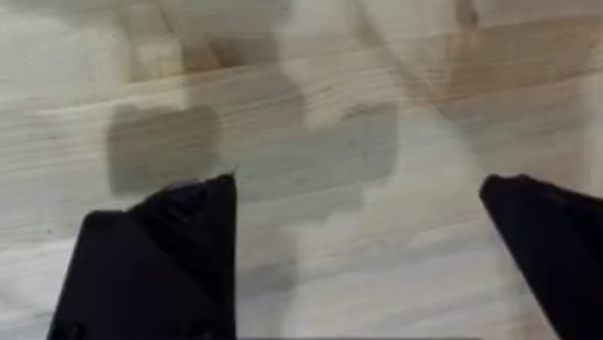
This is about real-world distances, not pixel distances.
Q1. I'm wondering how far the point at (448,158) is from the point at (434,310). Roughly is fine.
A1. That's roughly 12 cm.

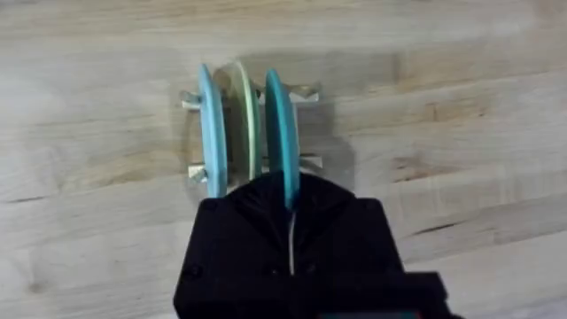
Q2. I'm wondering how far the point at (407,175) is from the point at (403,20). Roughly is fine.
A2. That's roughly 16 cm.

